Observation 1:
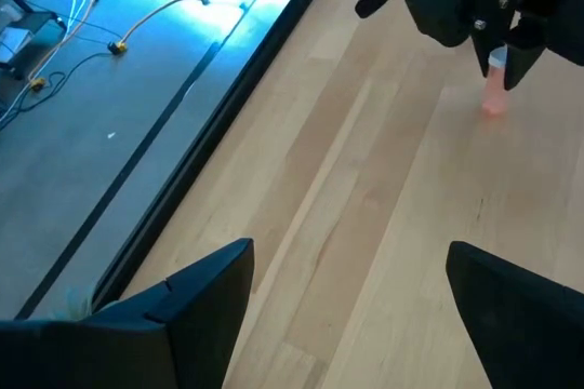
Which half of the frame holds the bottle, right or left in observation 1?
Right
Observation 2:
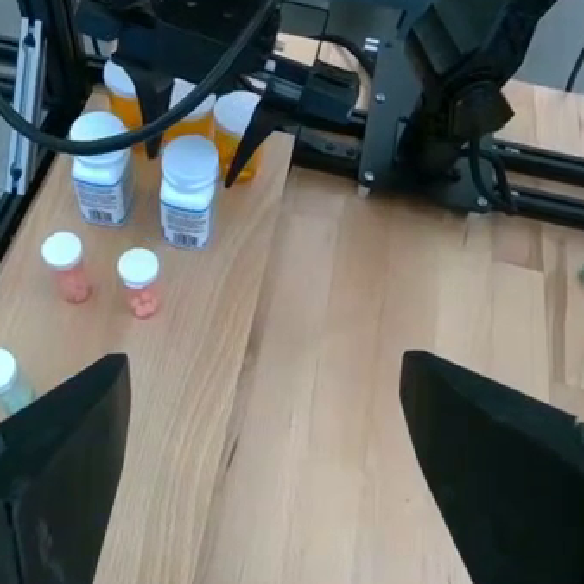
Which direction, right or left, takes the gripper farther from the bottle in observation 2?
Right
